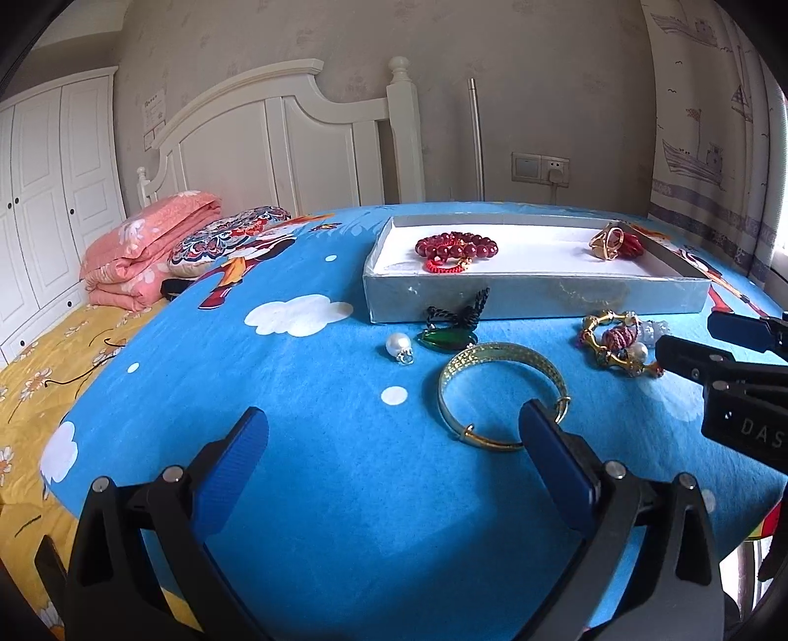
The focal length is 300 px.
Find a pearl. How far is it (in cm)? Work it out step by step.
Position in the image: (398, 343)
Endpoints: (397, 332), (400, 362)
Apparent span = √((400 - 397)² + (362 - 332)²) = 30 px
Actual span ≈ 1.7 cm
Depth = focal length × actual span / apparent span = 300 × 1.7 / 30 = 17.0 cm
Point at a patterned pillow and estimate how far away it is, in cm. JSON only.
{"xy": [217, 239], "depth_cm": 62.5}
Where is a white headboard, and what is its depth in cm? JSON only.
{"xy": [261, 139], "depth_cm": 86.3}
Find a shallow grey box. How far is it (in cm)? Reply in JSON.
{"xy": [395, 297], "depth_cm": 18.5}
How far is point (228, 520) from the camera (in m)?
0.089
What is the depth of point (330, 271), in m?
0.291
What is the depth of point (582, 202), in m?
0.730
